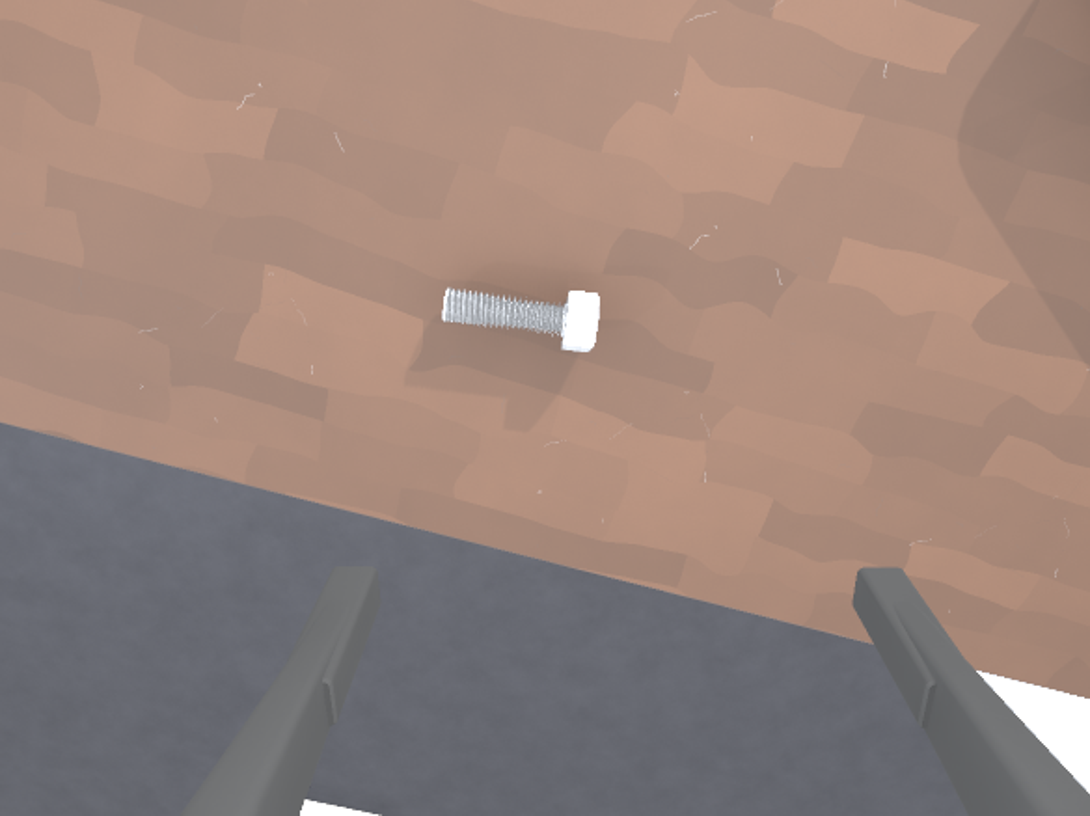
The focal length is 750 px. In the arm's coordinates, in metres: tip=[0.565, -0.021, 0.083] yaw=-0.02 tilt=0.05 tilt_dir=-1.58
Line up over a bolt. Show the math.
Bolt: pixel (515, 312)
Going straight down, the gripper lands at: (596, 366)
Gap right in the image ≈ -0.029 m
Gap up in the image ≈ 0.025 m
Image right, in the arm's axes = (cos(yaw), sin(yaw)) = (cos(-0.02), sin(-0.02)) = (1.000, -0.020)
Image up, in the arm's axes = (-sin(yaw), cos(yaw)) = (0.020, 1.000)
Move = gap right × image right + gap up × image up = -0.029 × (1.000, -0.020) + 0.025 × (0.020, 1.000) = (-0.029, 0.026) m
Goal = tip + move = (0.565, -0.021) + (-0.029, 0.026) = (0.536, 0.005) m
Length of the move = √((-0.029)² + 0.026²) = 0.039 m
Lined up before moving (within 0.02 m)? 0.039 ≥ 0.02, so no
